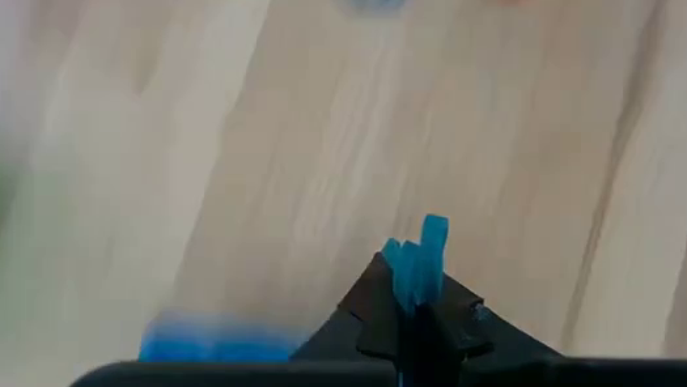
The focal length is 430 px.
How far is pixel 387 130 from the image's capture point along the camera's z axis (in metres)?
0.212

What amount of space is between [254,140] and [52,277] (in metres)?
0.119

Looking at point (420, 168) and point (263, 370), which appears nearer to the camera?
point (263, 370)

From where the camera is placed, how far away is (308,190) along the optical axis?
210 millimetres

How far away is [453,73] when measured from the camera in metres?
0.215

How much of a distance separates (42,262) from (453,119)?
0.215 m

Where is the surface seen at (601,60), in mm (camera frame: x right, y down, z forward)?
(132, -68, 213)

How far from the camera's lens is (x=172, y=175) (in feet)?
0.698

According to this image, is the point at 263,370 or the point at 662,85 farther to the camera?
the point at 662,85

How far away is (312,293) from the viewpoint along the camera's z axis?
20.4 cm

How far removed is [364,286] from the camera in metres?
0.082

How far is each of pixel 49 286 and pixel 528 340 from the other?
22.7cm

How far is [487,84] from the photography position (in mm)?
214

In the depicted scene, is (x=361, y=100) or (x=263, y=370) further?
(x=361, y=100)

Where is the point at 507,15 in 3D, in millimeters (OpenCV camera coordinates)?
(84, -92, 218)

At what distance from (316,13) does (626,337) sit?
0.729 ft

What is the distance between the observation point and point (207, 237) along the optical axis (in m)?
0.209
